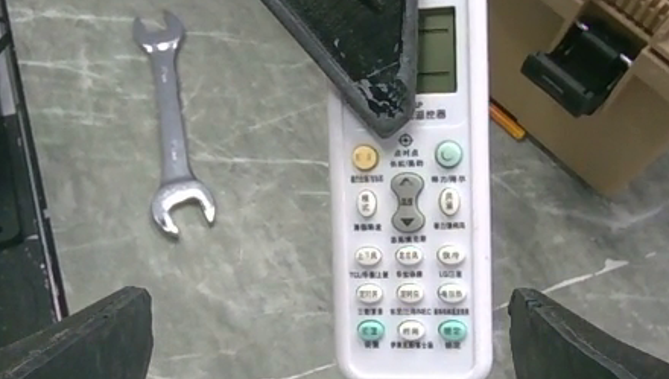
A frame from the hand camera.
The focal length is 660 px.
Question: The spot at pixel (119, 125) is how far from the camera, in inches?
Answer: It's roughly 21.7 in from the lens.

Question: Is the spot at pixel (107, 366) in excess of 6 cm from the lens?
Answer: yes

